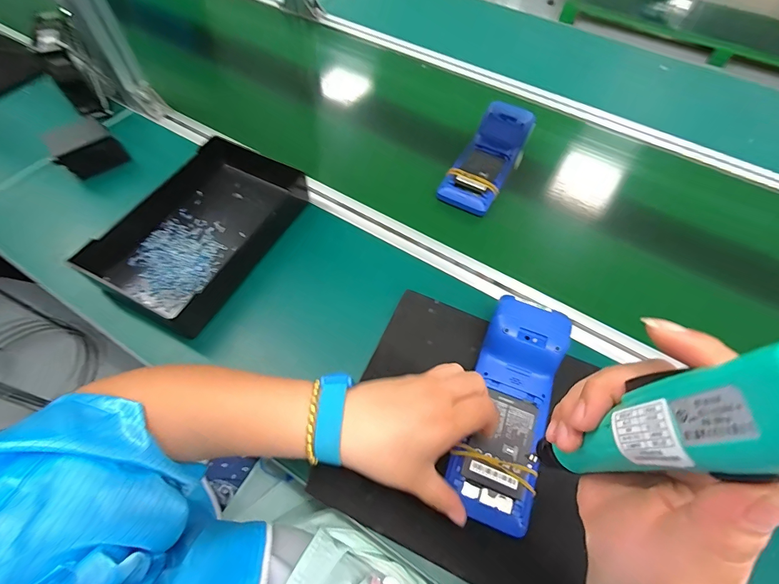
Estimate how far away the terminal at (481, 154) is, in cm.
58.8
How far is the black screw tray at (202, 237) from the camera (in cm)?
50.4
